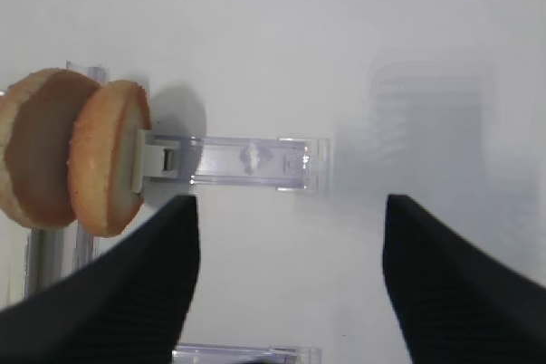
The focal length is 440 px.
Question: How far left or right of the fingertips is the bun seen at [105, 205] (metres)? Answer in JSON. Positive means right.
Answer: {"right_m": -0.097}

Question: What's the approach distance from the fingertips to the bun seen at [105, 205] (metres)? Answer in JSON.
Answer: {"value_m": 0.099}

